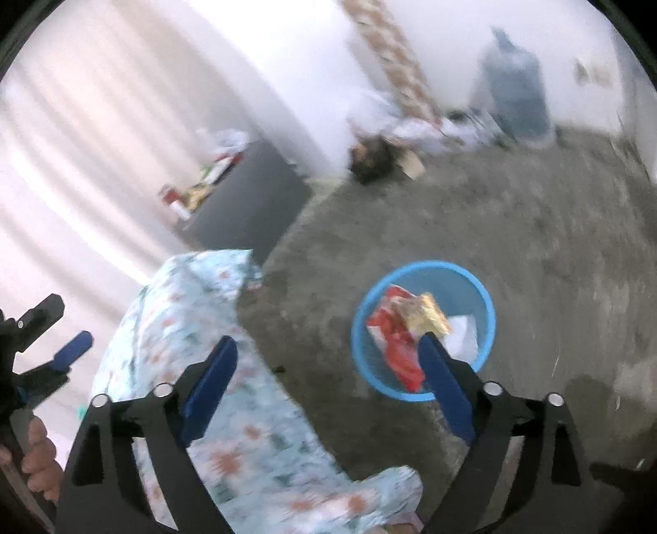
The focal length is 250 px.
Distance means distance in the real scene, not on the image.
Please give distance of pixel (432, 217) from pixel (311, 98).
Best guess: 80.7 cm.
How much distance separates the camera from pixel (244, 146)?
About 109.4 cm.
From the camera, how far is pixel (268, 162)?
Pixel (268, 162) sits about 109.6 cm away.
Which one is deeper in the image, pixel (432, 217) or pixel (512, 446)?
I'd go with pixel (432, 217).
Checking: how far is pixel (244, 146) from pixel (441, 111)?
They're about 102.5 cm apart.
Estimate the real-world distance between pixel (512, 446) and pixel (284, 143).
Estimated: 152.3 cm.
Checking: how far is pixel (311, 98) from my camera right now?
It's roughly 100.6 cm from the lens.
